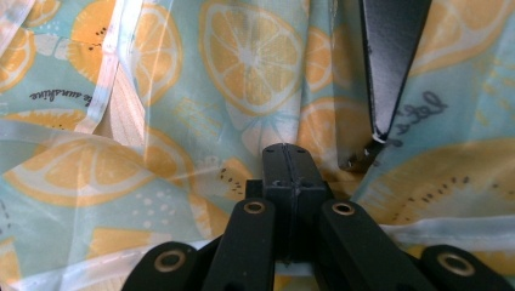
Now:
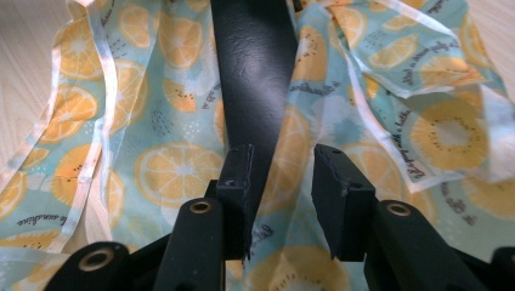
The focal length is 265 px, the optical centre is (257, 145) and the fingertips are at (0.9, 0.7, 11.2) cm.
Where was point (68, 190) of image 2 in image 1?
[91, 62]
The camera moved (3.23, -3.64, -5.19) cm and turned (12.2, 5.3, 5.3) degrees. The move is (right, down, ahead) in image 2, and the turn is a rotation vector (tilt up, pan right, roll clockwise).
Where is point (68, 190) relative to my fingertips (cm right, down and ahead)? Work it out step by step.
Same point in image 1: (91, 62)
Lens distortion: small
Without the rotation = (91, 62) rotated by (-12.2, -5.3, -5.3) degrees = (57, 134)
Shift in y = 134 − 190 = -56 px
Pixels from centre = 134 − 145 = -11 px
Depth = (focal length × move down − pixels from centre × move ahead) ÷ shift = (265 × (-3.64) − (-11) × (-5.19)) ÷ (-56) = (-964.6 − 57.09) ÷ (-56) = -1021.69 ÷ (-56) = 18.2 cm
Right of the camera ≈ -13.1 cm
Down from the camera ≈ 3.2 cm
From the fingertips = (right, down, depth) − fingertips = (-13.1, 3.2, 18.2) − (0.9, 0.7, 11.2) = (-14.0, 2.5, 7.0) cm
If I closed now, would that point be between the fingertips? no
